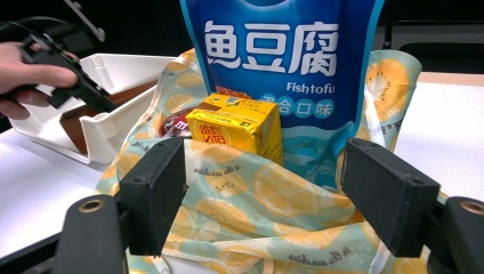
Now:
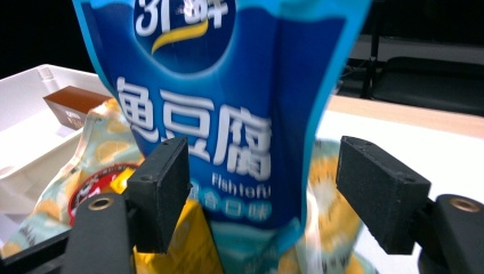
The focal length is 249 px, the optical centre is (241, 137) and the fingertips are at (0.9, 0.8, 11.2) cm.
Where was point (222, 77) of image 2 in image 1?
[298, 3]
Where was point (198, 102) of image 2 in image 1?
[277, 27]
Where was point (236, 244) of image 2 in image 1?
[302, 147]
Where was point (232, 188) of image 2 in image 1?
[304, 89]
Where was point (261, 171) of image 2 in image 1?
[330, 67]
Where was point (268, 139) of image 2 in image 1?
[336, 40]
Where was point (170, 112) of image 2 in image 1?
[253, 40]
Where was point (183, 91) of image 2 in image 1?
[264, 21]
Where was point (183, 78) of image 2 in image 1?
[265, 9]
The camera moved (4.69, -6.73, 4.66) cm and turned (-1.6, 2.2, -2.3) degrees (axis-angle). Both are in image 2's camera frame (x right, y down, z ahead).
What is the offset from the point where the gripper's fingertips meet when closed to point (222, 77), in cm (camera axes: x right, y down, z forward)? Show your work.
Match in image 1: (298, 3)
Lens distortion: small
With the camera's turn undone = (298, 3) rotated by (1.6, -2.2, 2.3) degrees = (294, -3)
Parallax in y = -3 - 77 = -80 px
Pixels from centre = -3 - 137 = -140 px
Depth = (focal length * move down - pixels from centre * move ahead) / parallax = (249 * (-6.73) - (-140) * 4.66) / (-80) = (-1675.77 - (-652.4)) / (-80) = -1023.37 / (-80) = 12.8 cm
Right of the camera = (x - centre x) * depth / focal length = (222 - 241) * 12.8 / 249 = -1.0 cm
Down from the camera = (y - centre y) * depth / focal length = (77 - 137) * 12.8 / 249 = -3.1 cm
Offset = (right, down, depth) - fingertips = (-1.0, -3.1, 12.8) - (0.9, 0.8, 11.2) = (-1.9, -3.9, 1.6) cm
Is that point where the fingertips would close? no
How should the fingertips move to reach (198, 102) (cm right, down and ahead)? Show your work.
Match in image 1: (277, 27)
Lens distortion: small
With the camera's turn undone = (277, 27) rotated by (1.6, -2.2, 2.3) degrees = (272, 21)
Parallax in y = 21 - 102 = -81 px
Pixels from centre = 21 - 137 = -116 px
Depth = (focal length * move down - pixels from centre * move ahead) / parallax = (249 * (-6.73) - (-116) * 4.66) / (-81) = (-1675.77 - (-540.56)) / (-81) = -1135.21 / (-81) = 14.0 cm
Right of the camera = (x - centre x) * depth / focal length = (198 - 241) * 14.0 / 249 = -2.4 cm
Down from the camera = (y - centre y) * depth / focal length = (102 - 137) * 14.0 / 249 = -2.0 cm
Offset = (right, down, depth) - fingertips = (-2.4, -2.0, 14.0) - (0.9, 0.8, 11.2) = (-3.3, -2.8, 2.8) cm
Is that point where the fingertips would close? no
